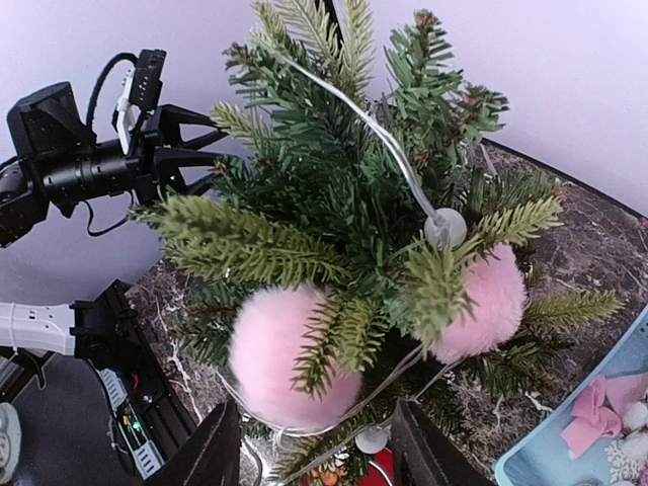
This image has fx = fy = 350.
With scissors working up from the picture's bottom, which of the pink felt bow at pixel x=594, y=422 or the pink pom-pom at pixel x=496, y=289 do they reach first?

the pink felt bow

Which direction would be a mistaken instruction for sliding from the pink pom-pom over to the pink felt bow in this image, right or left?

left

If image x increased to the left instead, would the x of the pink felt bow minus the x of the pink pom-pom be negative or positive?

negative

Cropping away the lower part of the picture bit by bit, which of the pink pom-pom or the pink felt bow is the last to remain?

the pink pom-pom

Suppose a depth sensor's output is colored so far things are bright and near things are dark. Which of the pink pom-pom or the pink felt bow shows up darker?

the pink pom-pom

